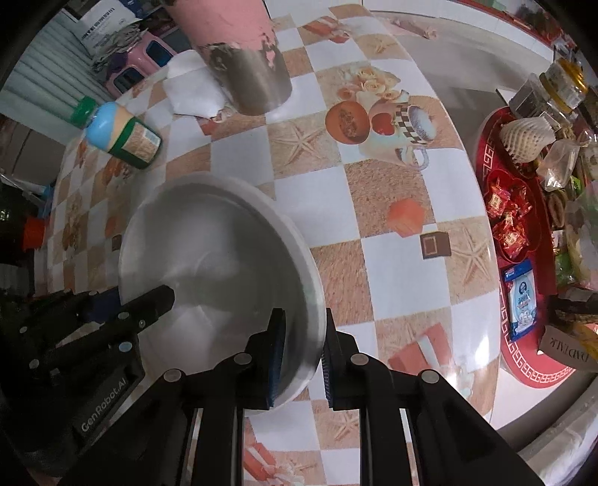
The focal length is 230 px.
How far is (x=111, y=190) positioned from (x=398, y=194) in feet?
1.19

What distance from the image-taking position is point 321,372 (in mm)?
174

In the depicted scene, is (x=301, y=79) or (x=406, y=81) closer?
(x=406, y=81)

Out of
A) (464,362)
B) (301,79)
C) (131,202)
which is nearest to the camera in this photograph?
(464,362)

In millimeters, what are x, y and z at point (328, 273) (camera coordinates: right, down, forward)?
(21, 14, 179)

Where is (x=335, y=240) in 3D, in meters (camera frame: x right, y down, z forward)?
(0.027, -0.012, 0.180)

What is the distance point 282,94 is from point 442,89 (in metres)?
1.03

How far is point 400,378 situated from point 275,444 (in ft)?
0.62

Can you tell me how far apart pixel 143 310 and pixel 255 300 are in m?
0.07

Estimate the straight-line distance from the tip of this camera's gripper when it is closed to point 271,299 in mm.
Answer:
26

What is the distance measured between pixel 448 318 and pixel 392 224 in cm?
8.9

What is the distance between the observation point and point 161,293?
0.13m

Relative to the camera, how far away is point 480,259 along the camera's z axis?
15.0cm

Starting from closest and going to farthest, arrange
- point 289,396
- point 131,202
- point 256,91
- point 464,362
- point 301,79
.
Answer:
1. point 289,396
2. point 464,362
3. point 256,91
4. point 301,79
5. point 131,202

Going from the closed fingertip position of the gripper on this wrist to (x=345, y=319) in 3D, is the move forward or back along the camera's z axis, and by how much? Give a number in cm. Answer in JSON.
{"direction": "forward", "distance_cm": 4.4}

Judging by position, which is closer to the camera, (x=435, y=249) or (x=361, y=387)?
(x=361, y=387)

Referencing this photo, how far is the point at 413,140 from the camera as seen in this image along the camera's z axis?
0.551 feet

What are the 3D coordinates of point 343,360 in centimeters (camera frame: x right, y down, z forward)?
(1.6, 3.9, 7.8)

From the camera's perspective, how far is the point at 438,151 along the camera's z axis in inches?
6.41

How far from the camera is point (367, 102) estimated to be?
0.593 ft

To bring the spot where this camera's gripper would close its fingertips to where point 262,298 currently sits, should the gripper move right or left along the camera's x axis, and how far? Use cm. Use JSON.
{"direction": "left", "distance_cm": 2.6}

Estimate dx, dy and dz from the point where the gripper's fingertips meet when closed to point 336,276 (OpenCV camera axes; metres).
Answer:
(0.027, -0.020, 0.049)

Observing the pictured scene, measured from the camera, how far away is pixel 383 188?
0.568 ft

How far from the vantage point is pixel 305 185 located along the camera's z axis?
189 millimetres

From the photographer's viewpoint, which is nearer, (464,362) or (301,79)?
(464,362)

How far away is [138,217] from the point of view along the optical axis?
109 millimetres

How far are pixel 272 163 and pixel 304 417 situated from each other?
0.767 ft
